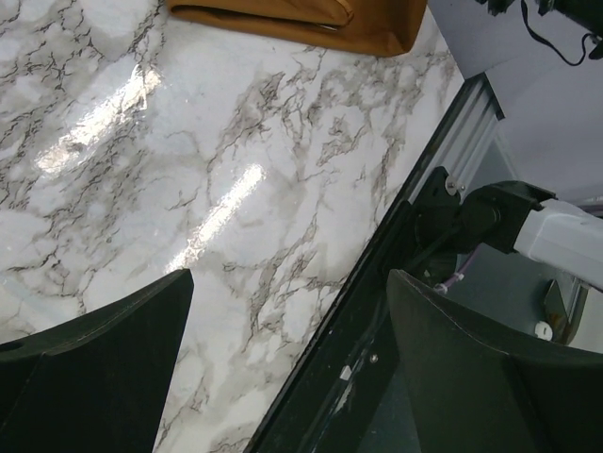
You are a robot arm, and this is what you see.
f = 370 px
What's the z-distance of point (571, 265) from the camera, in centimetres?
34.5 centimetres.
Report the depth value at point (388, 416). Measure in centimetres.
45.6 centimetres.
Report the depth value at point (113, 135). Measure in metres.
0.280 metres.
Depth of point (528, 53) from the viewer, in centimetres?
55.3 centimetres.
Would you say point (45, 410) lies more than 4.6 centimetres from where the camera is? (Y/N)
Y.
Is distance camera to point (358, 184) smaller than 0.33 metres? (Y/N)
N.
